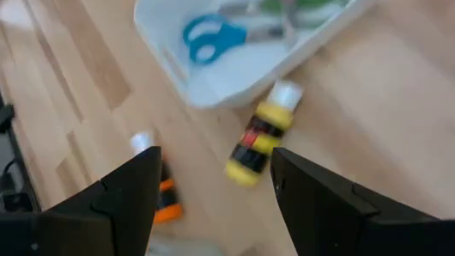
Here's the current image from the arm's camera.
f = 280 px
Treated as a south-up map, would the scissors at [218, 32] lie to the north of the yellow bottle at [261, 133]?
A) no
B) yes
A
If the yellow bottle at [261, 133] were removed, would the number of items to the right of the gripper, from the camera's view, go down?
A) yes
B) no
A
